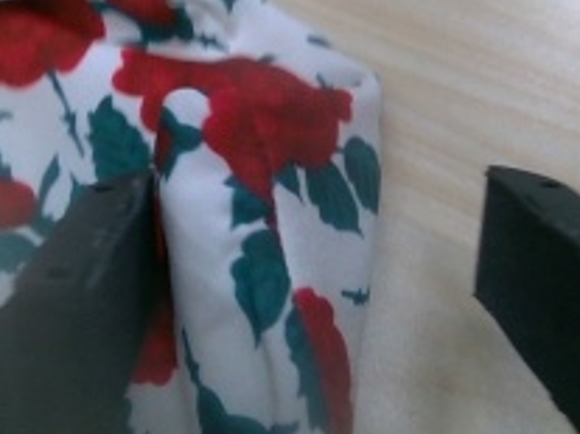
(1) What distance separates pixel (362, 387) from the camera, in centimetres? Roughly is fine. Just the number.
Solution: 11
(2) how far away is pixel (463, 113) from the camera in this shot
[centimetres] Roughly is fine. Just the number.
Solution: 13
(3) What is the distance between the camera and pixel (463, 407), in centimetres? Roughly is fine. Just the number.
Solution: 11
